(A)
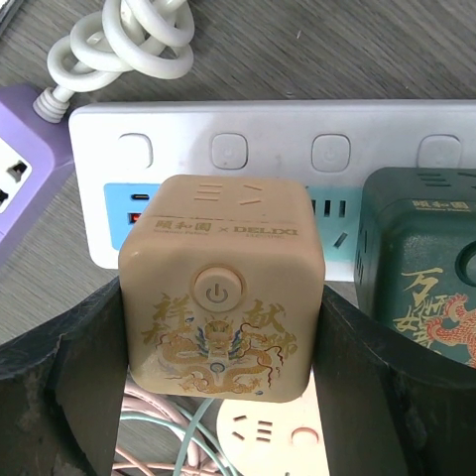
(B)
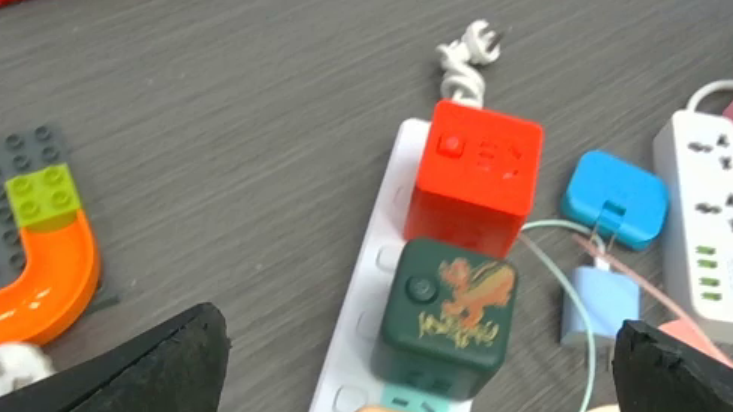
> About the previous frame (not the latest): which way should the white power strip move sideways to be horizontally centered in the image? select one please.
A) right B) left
B
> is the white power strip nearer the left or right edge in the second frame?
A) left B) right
B
